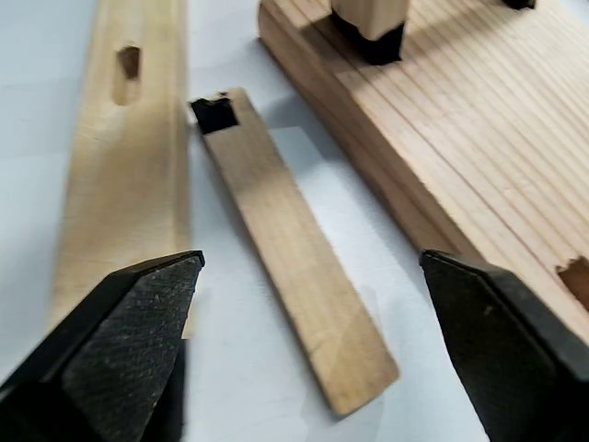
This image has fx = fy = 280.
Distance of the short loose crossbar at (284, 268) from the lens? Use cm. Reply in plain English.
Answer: That's 10.9 centimetres.
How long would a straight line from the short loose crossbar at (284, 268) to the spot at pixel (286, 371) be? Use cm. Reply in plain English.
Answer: Around 3.7 centimetres, point to point.
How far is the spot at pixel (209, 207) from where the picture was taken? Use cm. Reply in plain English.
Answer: Approximately 12.2 centimetres.
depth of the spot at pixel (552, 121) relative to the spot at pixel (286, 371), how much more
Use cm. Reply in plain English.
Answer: Roughly 2.9 centimetres farther from the camera.
